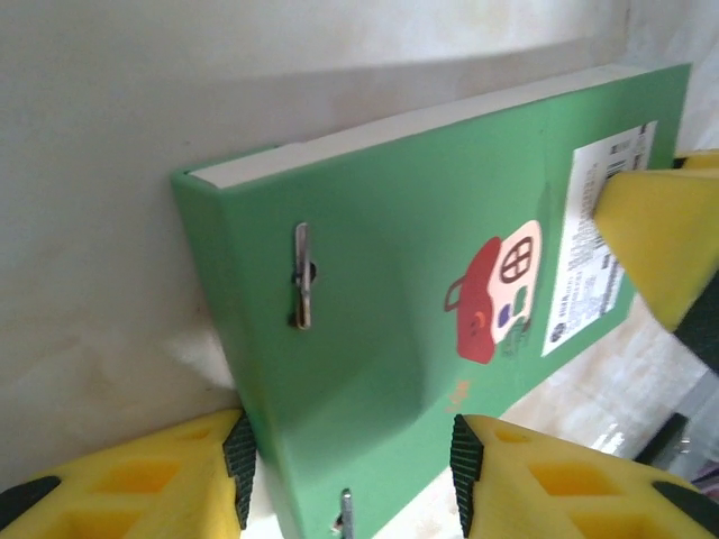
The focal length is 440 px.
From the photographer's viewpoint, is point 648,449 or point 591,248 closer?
point 591,248

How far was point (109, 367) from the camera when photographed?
73mm

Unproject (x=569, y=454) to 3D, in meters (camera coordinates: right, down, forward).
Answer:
(0.036, 0.030, 0.072)

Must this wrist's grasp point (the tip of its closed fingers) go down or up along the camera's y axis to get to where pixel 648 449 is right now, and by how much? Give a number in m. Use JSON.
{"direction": "down", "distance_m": 0.109}

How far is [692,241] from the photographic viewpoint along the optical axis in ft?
0.306

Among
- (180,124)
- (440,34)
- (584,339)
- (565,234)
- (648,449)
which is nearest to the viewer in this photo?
(180,124)

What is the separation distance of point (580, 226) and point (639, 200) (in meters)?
0.016

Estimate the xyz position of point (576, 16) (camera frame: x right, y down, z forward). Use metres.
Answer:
(0.056, -0.064, 0.110)

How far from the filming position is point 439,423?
0.109 meters

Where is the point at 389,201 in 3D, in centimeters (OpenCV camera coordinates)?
(0.6, -1.2, 7.4)

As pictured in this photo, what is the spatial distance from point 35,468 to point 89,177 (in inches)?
1.93

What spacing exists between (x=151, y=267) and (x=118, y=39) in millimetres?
33

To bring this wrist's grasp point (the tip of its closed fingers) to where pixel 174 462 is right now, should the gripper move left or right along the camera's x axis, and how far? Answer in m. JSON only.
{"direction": "left", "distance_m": 0.029}

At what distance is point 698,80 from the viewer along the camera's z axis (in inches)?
6.43

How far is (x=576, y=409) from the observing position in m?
0.218

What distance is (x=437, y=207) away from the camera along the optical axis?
0.269ft

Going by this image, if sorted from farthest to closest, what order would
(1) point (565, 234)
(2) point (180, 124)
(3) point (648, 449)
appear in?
1. (3) point (648, 449)
2. (1) point (565, 234)
3. (2) point (180, 124)

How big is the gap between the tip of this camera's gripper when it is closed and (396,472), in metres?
0.019

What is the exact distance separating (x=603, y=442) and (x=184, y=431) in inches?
11.04

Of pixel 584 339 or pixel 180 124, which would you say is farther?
pixel 584 339

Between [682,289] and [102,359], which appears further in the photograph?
[682,289]

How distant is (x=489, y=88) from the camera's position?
0.331 feet

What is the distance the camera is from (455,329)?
99 millimetres

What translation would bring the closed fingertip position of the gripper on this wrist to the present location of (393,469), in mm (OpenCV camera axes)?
(9, 12, 9)

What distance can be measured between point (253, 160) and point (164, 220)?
17 mm

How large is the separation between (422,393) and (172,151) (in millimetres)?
71

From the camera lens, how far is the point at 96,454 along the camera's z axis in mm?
71
